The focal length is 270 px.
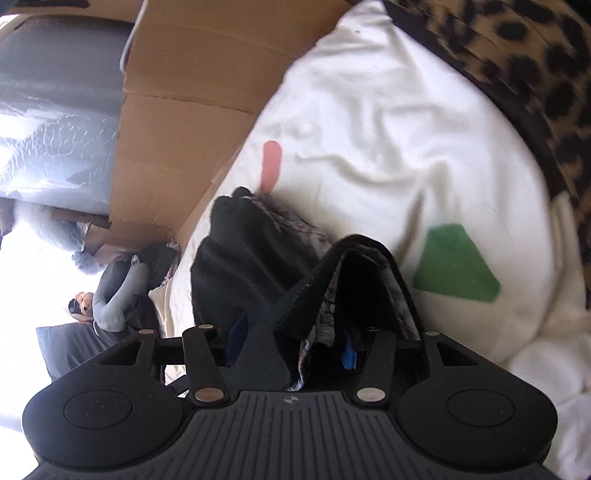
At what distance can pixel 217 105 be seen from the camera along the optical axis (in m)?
0.351

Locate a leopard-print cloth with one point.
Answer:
[517,67]

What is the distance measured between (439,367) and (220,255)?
24.9cm

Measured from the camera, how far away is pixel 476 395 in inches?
1.84

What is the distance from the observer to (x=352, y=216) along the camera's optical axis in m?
0.192

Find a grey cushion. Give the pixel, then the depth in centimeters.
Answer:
(118, 292), 68.8 centimeters

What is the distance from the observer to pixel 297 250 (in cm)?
21.0

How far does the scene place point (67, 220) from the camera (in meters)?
0.639

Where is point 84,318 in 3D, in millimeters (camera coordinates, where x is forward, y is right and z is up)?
(761, -755, -251)

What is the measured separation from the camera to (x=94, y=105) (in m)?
0.371

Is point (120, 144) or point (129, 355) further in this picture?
point (120, 144)

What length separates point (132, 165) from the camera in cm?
46.7

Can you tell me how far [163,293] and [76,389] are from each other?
0.688 meters

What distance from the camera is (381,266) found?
115 mm

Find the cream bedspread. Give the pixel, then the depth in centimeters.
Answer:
[388, 129], 17.1 centimeters

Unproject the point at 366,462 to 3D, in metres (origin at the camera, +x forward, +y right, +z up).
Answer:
(0.036, 0.013, -0.037)

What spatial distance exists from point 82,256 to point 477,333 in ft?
3.318

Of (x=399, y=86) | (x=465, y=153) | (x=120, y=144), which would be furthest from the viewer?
(x=120, y=144)

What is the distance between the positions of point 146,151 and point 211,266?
0.293 meters

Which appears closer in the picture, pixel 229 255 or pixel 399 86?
pixel 399 86
